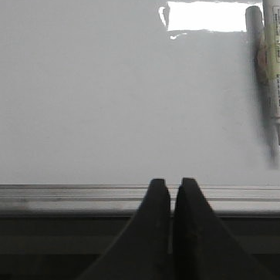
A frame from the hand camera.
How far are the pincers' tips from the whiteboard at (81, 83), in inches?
approximately 7.4 inches
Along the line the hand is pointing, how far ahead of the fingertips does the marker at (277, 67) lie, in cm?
approximately 17.0 centimeters
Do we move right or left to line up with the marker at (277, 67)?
right
